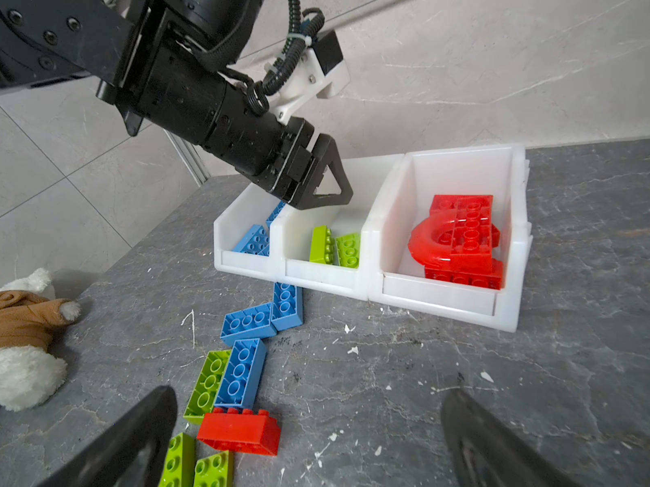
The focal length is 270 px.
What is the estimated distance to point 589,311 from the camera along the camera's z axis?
0.24 metres

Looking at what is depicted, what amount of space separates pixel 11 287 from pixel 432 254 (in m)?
0.73

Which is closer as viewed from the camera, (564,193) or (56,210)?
(564,193)

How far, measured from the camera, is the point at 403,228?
0.32m

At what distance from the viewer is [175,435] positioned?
0.08 meters

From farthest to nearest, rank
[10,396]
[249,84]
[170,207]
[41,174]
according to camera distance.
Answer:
[170,207] > [41,174] > [10,396] > [249,84]

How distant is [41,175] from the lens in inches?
21.18

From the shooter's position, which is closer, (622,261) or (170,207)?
(622,261)

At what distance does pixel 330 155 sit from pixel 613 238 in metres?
0.28

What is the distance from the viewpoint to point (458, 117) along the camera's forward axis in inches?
18.00

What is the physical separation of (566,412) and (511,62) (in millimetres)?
400

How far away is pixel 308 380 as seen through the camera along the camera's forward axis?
0.873 ft

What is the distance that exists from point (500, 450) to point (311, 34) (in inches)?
10.88

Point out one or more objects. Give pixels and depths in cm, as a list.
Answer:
- loose red brick (239, 431): 21.9 cm

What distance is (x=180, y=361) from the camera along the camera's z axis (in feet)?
1.09

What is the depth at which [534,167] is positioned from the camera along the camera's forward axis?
38.1cm

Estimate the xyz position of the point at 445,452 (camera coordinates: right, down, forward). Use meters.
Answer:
(0.085, 0.140, 0.201)

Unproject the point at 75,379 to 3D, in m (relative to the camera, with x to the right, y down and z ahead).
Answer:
(-0.357, 0.182, 0.368)
